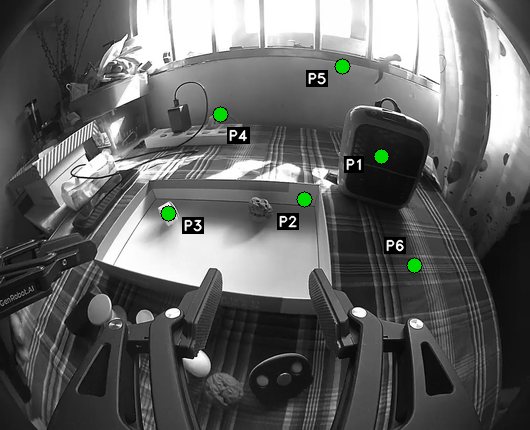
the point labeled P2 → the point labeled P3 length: 17 centimeters.
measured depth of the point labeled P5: 37 centimeters.
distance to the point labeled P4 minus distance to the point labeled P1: 25 centimeters.
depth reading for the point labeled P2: 25 centimeters.
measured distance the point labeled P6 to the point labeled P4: 51 centimeters.
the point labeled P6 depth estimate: 19 centimeters.
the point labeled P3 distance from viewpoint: 23 centimeters.
